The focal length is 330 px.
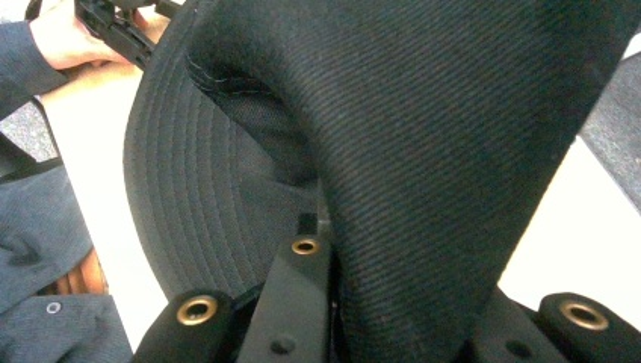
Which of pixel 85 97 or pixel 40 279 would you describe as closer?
pixel 40 279

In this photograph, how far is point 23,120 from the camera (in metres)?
1.046

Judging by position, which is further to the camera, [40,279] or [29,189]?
[29,189]

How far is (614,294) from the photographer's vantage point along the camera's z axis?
40.9 centimetres

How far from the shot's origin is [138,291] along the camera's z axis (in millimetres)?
369

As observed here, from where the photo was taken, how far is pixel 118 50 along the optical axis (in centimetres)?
38.6

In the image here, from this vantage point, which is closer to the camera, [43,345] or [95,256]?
[43,345]

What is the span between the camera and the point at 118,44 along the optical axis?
0.381 meters

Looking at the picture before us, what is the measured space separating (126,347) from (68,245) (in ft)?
0.483

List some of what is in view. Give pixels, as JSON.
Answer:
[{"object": "black hat", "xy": [424, 127]}]

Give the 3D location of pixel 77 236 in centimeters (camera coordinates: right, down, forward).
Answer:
(-31.1, 7.1, 41.9)

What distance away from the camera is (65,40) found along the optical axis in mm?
374

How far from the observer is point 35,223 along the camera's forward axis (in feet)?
1.363

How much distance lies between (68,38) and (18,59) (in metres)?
0.058

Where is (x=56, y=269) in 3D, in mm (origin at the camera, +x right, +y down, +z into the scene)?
(-321, 108, 398)

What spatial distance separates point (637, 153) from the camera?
986 mm

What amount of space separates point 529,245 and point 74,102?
2.031 ft
